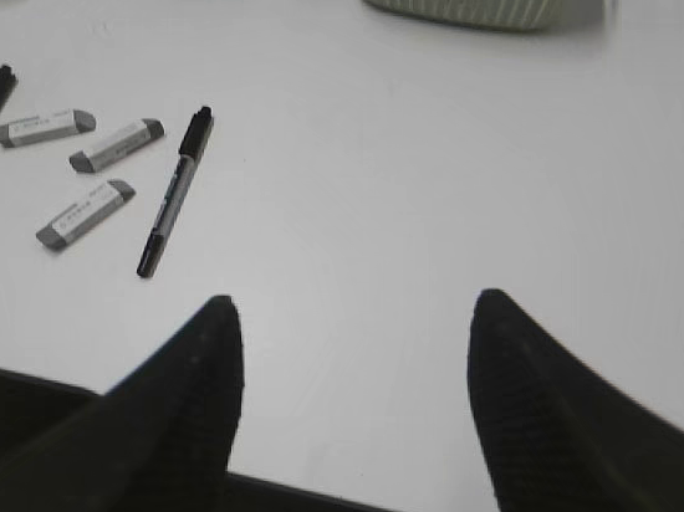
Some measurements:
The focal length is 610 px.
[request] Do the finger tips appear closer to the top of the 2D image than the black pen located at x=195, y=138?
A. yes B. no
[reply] B
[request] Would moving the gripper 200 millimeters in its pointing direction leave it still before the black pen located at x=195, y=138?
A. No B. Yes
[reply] B
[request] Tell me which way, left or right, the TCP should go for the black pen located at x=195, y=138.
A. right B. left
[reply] B
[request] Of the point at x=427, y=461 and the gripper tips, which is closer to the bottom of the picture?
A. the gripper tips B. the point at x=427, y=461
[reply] B
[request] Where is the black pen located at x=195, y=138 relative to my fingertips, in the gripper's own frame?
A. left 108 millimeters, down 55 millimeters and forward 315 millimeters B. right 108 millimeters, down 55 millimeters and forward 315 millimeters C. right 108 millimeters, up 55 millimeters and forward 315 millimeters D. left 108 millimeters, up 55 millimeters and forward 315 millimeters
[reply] A
